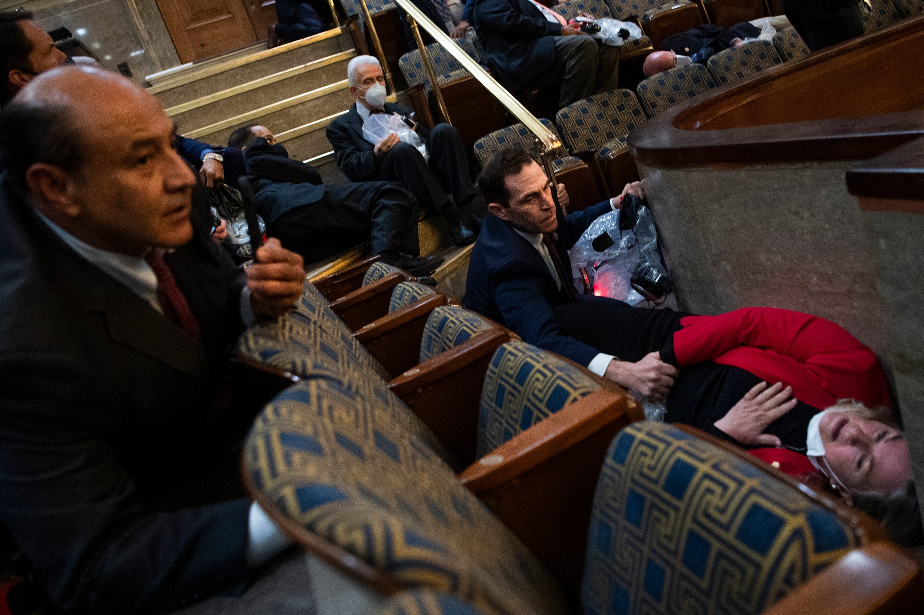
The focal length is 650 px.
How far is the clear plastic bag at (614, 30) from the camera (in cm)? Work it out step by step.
Edges: (596, 33), (641, 36)
Physical span ≈ 27.4 cm
Span in the image = √((641 − 596)² + (36 − 33)²) = 45 px
Distance = focal length × physical span ÷ span in the image = 650 × 27.4 ÷ 45 = 395.8 cm
